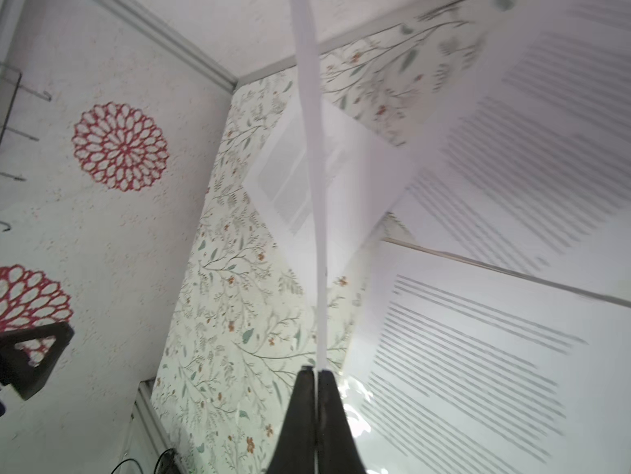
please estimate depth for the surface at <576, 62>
8.8 in
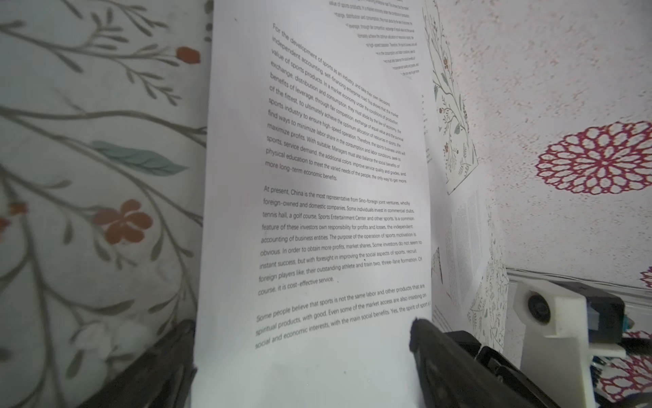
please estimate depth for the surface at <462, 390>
2.7 in
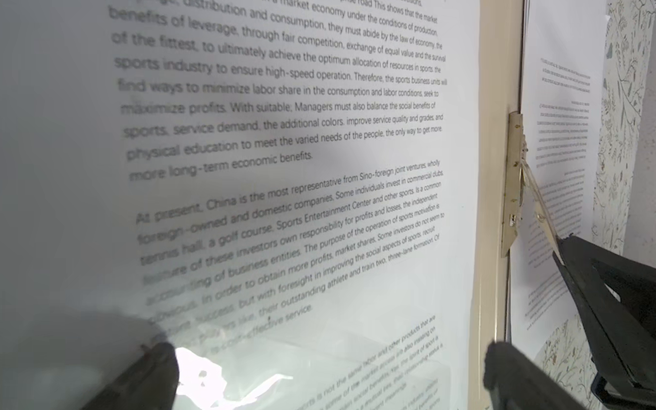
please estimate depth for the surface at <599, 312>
7.8 in
